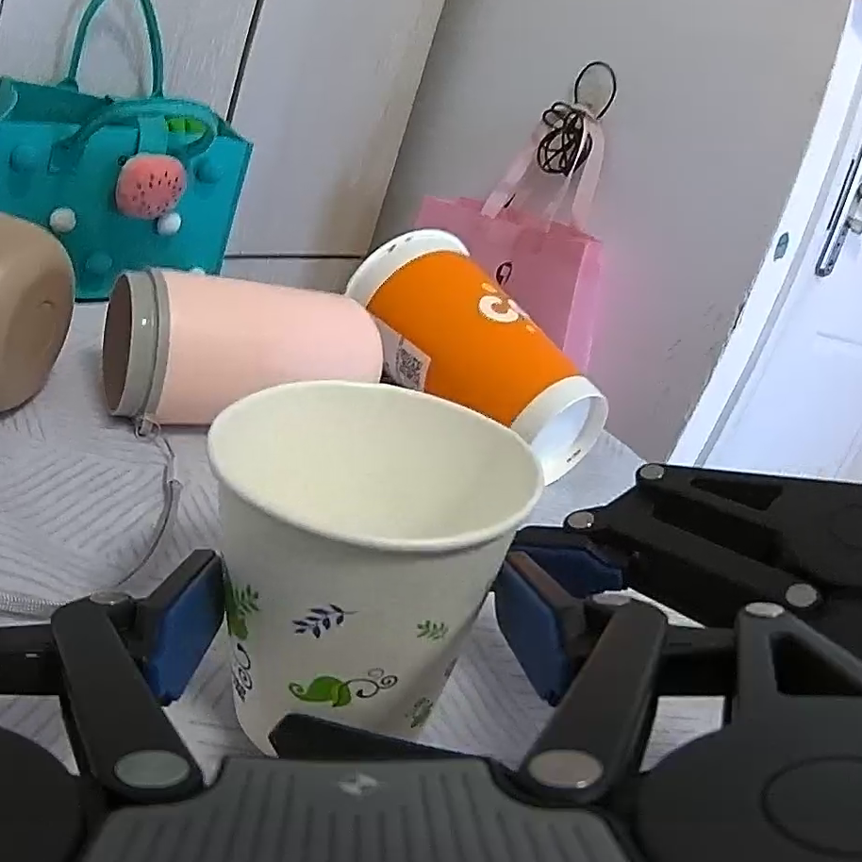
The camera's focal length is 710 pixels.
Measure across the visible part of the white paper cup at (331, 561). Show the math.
Real size ≈ 5.2 cm
Edges: (225, 572), (509, 545)
Apparent size = √((509 - 225)² + (572 - 545)²) = 285 px
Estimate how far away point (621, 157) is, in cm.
85.7
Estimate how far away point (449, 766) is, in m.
0.061
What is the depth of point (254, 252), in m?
1.088
